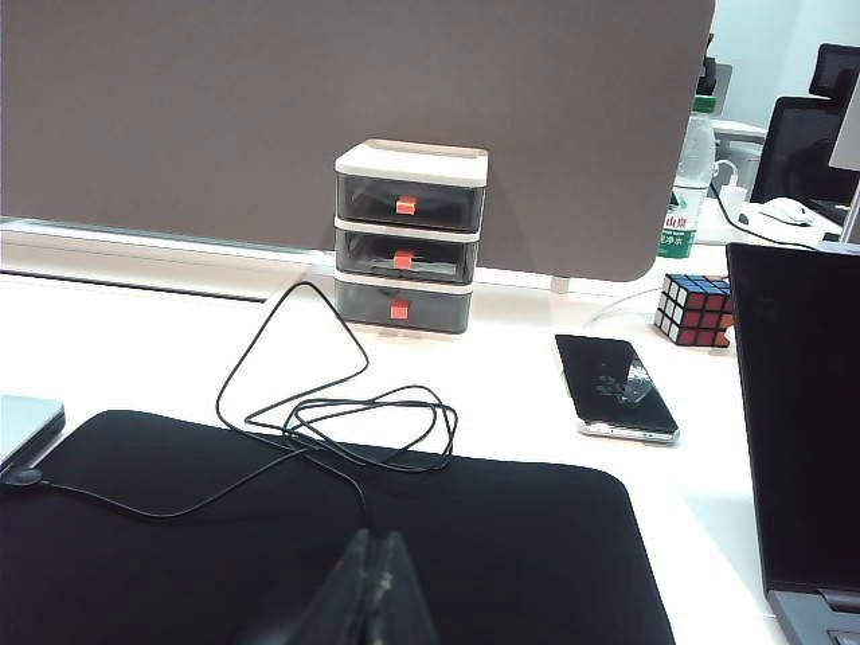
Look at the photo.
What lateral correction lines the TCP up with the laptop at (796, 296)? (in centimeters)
Should be 20.0 cm right.

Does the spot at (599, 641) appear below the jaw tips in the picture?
Yes.

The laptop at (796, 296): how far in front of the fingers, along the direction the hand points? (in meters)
The laptop at (796, 296) is 0.235 m ahead.

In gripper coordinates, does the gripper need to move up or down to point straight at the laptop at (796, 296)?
Move the gripper down.

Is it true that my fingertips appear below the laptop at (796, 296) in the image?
Yes.

